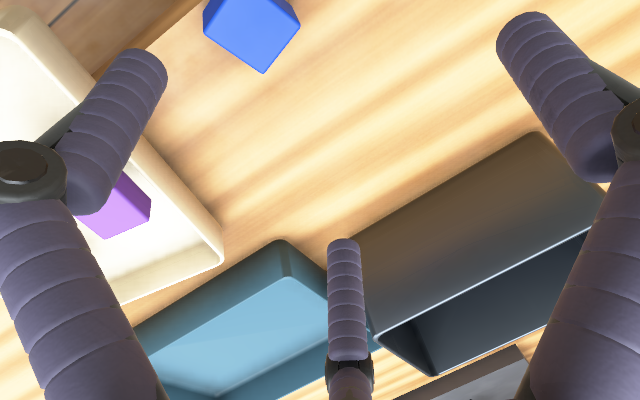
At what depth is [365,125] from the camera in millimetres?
296

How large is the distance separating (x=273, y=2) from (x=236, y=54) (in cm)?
3.2

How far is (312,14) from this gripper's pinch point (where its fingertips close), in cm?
13.7

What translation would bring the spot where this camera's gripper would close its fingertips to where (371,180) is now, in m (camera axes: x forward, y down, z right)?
(0.207, 0.004, 0.039)

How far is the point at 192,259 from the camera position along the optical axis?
32.5 centimetres

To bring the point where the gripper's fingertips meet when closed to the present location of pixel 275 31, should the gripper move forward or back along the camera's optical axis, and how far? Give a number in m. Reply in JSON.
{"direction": "forward", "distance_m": 0.077}

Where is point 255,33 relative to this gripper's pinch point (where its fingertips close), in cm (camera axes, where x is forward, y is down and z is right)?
(7.5, -6.4, -3.7)

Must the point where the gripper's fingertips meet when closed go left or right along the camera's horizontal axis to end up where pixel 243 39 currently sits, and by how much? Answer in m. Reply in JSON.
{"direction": "left", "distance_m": 0.043}

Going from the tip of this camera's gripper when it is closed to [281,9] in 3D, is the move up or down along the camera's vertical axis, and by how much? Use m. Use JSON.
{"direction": "up", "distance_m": 0.074}

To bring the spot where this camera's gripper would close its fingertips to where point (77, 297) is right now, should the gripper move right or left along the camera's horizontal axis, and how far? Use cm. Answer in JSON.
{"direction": "left", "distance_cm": 4.1}

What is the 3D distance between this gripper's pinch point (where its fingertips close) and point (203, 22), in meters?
0.122

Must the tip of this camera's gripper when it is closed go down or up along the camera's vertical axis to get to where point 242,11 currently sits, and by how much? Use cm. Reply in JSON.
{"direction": "up", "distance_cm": 7.2}

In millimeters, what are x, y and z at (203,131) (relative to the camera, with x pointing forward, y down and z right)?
(270, -46, -78)

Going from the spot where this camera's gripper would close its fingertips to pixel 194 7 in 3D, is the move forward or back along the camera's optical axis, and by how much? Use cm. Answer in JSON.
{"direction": "forward", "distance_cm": 8.9}

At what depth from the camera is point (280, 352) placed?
504 mm

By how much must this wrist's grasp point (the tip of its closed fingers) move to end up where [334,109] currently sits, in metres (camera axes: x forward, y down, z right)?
(0.152, -0.043, 0.006)

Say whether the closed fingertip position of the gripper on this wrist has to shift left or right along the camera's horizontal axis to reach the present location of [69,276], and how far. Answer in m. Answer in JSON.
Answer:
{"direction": "left", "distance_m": 0.043}

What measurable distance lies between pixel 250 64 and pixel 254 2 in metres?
0.031

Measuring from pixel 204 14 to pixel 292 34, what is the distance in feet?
0.157

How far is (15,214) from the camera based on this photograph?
0.213 ft
